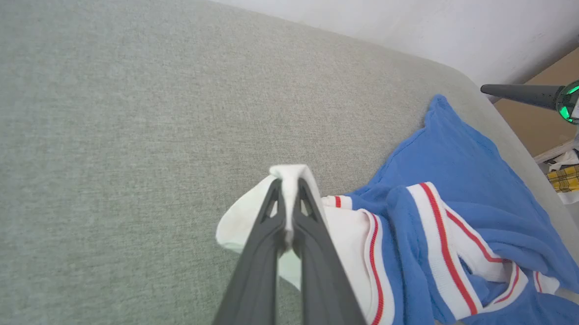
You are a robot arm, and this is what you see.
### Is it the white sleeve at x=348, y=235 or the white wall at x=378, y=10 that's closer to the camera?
white sleeve

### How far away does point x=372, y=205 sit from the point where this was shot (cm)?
17.9

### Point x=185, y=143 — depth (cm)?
16.6

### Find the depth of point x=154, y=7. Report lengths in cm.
24.5

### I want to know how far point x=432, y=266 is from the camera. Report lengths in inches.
6.2

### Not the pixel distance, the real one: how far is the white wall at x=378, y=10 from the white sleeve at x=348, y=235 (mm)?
530

